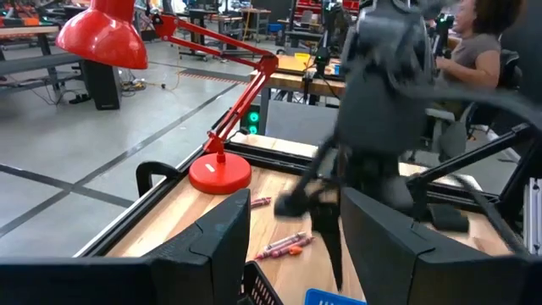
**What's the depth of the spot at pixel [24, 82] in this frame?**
Approximately 331.6 centimetres.

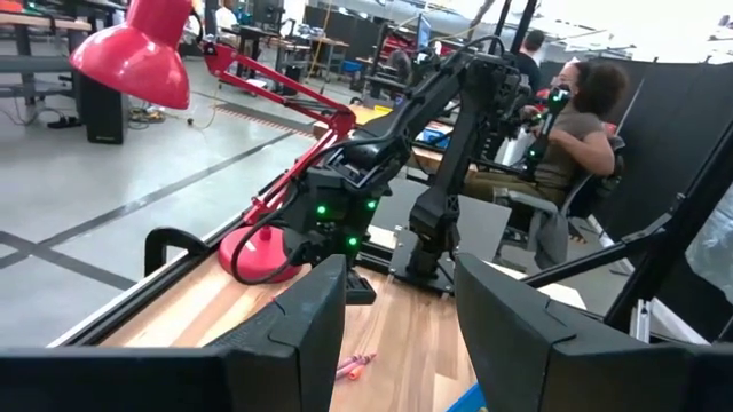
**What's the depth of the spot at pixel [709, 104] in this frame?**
Approximately 289.9 centimetres.

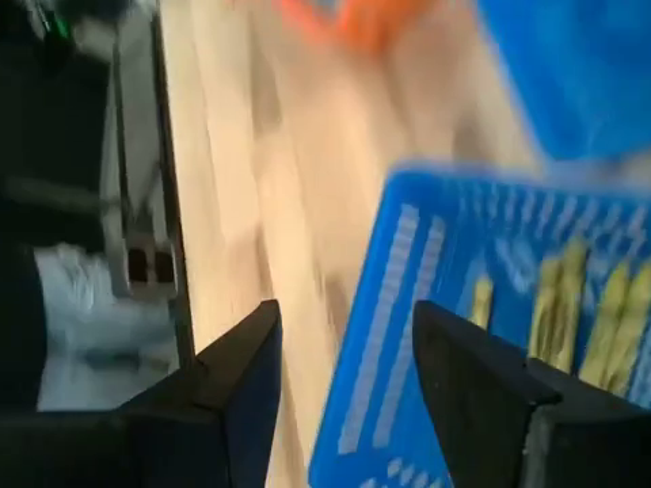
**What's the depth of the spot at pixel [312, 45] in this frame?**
Approximately 32.0 centimetres.

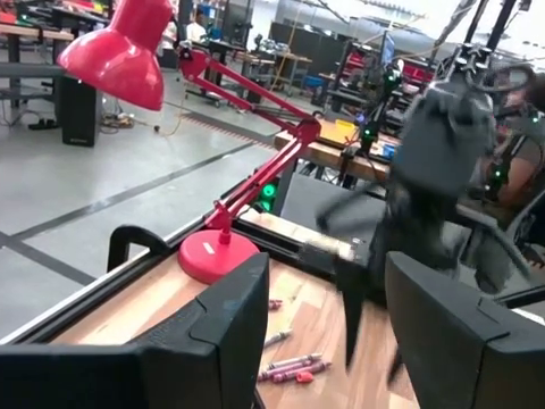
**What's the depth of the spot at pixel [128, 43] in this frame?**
Approximately 44.0 centimetres.

